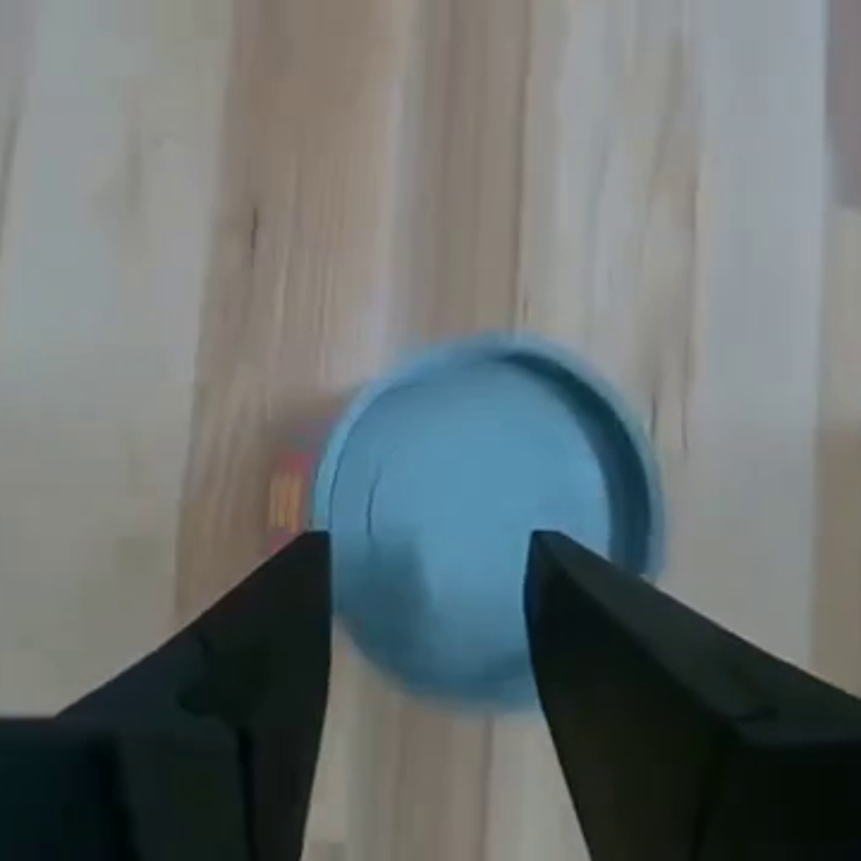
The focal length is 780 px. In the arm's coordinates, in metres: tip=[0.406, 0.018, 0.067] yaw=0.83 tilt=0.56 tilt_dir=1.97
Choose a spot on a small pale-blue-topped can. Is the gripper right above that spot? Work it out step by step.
Small pale-blue-topped can: at (484, 522)
Where the gripper would land: (391, 567)
Offset right in the image ≈ 0.017 m
Offset up in the image ≈ 0.008 m
Image right, in the arm's axes = (cos(yaw), sin(yaw)) = (cos(0.83), sin(0.83)) = (0.675, 0.738)
Image up, in the arm's axes = (-sin(yaw), cos(yaw)) = (-0.738, 0.675)
Move = offset right × image right + offset up × image up = 0.017 × (0.675, 0.738) + 0.008 × (-0.738, 0.675) = (0.006, 0.018) m
Goal = tip + move = (0.406, 0.018) + (0.006, 0.018) = (0.412, 0.036) m
Distance to move = √(0.006² + 0.018²) = 0.019 m
Lined up (within 0.02 m)? 0.019 < 0.02, so yes
